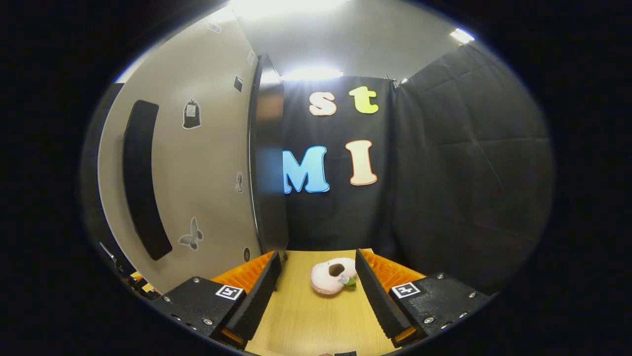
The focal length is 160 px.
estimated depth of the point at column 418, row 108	69 cm.
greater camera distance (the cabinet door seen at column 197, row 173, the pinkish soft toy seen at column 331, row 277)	The pinkish soft toy.
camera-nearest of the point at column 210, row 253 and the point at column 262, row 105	The point at column 210, row 253.
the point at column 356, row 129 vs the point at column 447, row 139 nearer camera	The point at column 447, row 139.
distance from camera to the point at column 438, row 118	57 cm.
